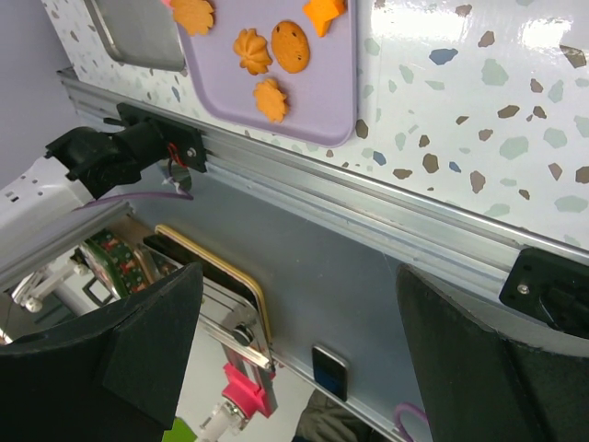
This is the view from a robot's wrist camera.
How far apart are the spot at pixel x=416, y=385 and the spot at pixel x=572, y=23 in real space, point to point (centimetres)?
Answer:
Somewhere around 47.9 centimetres.
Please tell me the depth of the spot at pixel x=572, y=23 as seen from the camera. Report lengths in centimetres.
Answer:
Depth: 20.7 centimetres.
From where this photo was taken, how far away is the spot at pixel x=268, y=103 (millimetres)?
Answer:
I'd estimate 368 millimetres.
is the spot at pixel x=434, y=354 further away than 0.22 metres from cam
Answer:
Nope.
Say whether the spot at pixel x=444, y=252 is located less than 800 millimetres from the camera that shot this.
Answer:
Yep.
